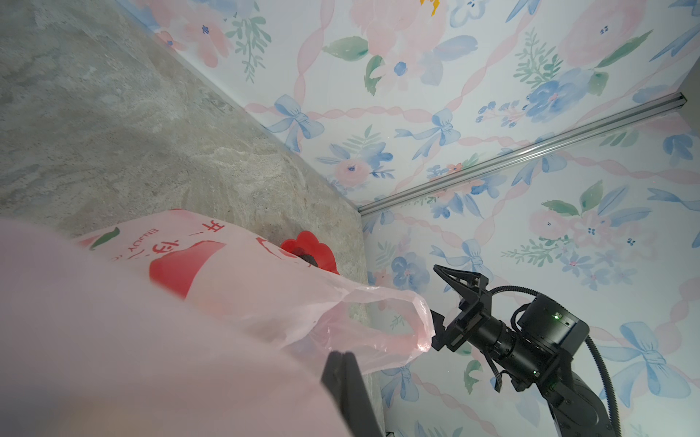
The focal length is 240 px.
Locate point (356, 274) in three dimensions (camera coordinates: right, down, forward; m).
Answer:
(0.042, 0.159, 0.834)

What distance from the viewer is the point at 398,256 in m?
0.93

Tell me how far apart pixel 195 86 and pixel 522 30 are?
2.119 ft

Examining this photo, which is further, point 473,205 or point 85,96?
point 473,205

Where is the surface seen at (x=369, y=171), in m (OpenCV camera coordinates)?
(0.086, -0.170, 0.839)

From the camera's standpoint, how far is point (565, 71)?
580mm

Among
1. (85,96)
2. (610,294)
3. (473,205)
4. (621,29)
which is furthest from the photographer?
(473,205)

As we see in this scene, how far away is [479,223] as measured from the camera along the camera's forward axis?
827 millimetres

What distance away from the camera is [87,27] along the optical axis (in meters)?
0.32

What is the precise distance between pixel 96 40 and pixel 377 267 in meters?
0.88

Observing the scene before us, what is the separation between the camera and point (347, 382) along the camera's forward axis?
73mm

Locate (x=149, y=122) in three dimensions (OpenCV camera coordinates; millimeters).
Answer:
(-287, -142, 359)

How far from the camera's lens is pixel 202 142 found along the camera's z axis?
42.9 cm

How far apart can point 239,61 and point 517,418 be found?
1024 millimetres

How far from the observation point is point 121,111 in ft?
1.08

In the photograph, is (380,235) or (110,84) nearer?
(110,84)

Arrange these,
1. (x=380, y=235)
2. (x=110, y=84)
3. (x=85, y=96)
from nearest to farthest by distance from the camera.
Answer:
(x=85, y=96), (x=110, y=84), (x=380, y=235)

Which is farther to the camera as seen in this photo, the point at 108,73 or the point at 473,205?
the point at 473,205

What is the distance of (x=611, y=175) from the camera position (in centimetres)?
69.2

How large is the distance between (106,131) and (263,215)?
26.1 cm

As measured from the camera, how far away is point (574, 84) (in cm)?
61.1

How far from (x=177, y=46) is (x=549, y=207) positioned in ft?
3.30

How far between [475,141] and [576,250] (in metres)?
0.40
